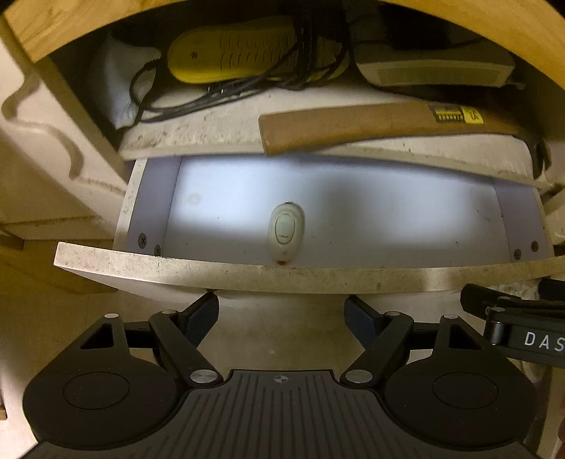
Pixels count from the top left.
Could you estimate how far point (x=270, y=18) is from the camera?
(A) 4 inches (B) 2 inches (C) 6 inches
(C)
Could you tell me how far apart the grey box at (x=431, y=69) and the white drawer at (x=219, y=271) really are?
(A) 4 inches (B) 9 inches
(B)
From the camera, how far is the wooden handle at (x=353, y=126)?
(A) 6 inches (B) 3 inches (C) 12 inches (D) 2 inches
(A)
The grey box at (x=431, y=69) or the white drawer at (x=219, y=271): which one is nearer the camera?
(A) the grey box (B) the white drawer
(B)
